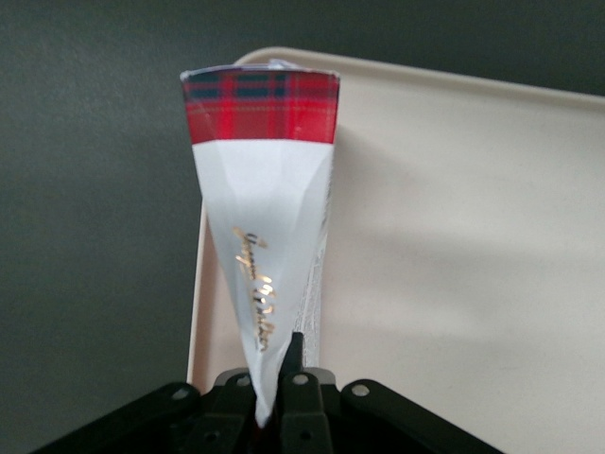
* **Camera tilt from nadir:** 8°
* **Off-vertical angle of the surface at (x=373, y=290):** 89°
